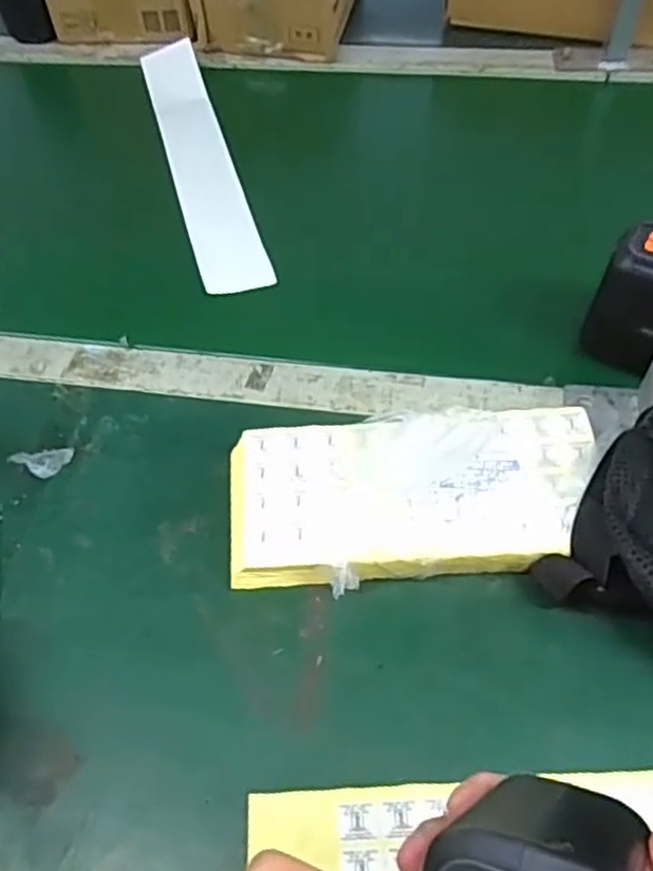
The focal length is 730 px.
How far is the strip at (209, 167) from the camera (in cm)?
66.7
